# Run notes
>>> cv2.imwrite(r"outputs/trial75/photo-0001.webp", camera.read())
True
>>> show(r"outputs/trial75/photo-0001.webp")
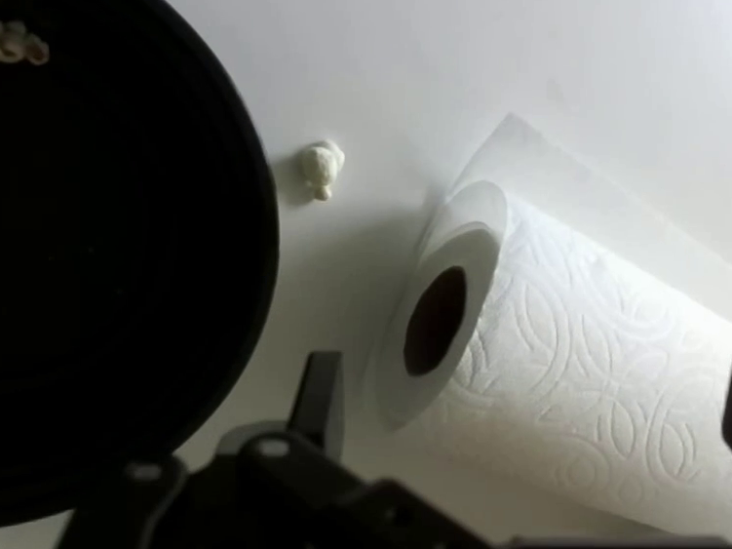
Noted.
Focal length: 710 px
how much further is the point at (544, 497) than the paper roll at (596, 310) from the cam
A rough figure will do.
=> Depth difference is 4 in.
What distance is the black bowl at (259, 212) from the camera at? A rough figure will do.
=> It's 9 in away.
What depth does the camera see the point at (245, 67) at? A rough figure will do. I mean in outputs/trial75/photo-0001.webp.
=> Roughly 11 in from the viewpoint.
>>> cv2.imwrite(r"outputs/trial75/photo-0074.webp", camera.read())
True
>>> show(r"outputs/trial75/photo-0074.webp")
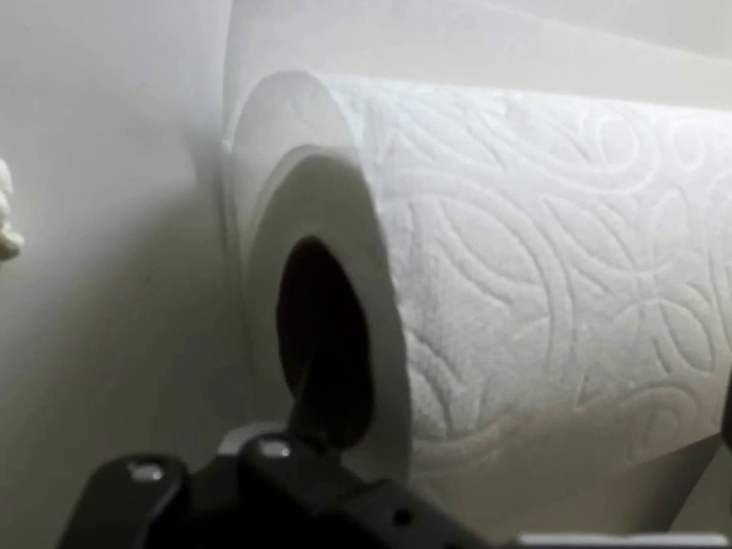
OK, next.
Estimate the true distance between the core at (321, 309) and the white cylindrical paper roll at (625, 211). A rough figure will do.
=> It's about 3 in.
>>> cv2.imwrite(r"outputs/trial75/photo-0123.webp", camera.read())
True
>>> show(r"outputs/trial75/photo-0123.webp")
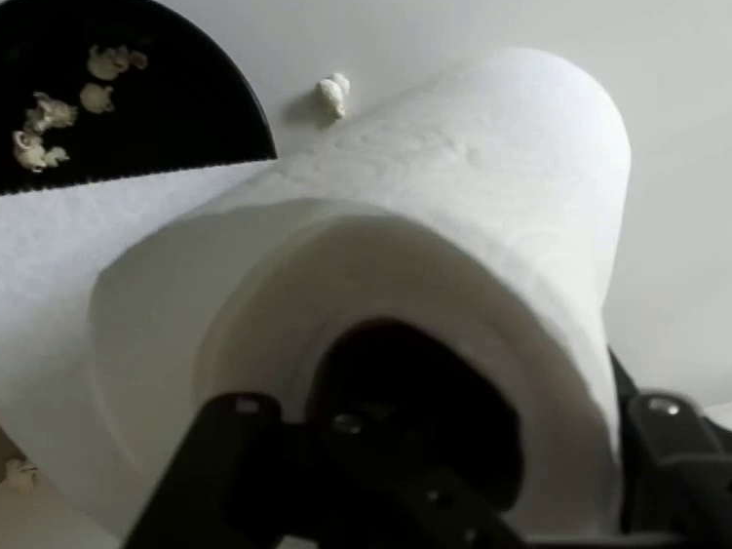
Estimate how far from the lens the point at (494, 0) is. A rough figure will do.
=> I'd say 15 in.
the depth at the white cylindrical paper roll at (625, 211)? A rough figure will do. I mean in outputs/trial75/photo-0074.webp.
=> Estimated at 6 in.
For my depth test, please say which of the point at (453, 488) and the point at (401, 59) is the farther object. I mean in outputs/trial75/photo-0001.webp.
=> My answer is the point at (453, 488).
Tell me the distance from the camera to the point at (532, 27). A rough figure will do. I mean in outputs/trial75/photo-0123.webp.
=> 15 in or so.
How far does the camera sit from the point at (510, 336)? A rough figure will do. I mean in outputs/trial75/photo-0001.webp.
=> Depth: 10 in.
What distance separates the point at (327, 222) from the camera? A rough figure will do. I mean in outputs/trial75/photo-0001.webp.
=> The depth is 12 in.
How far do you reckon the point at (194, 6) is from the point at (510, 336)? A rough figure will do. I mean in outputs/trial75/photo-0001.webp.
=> roughly 7 in
